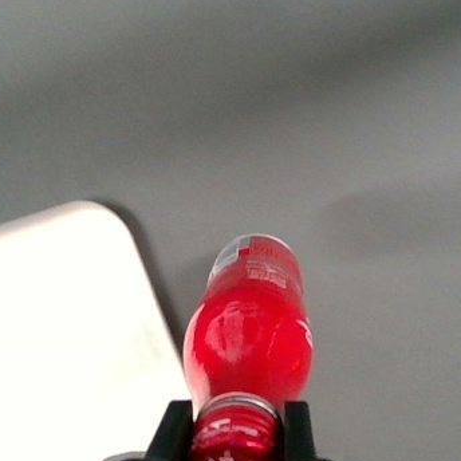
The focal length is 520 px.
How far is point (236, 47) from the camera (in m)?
0.384
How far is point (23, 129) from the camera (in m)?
0.402
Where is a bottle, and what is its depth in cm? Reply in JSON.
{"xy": [247, 346], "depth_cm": 17.2}
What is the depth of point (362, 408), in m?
0.451
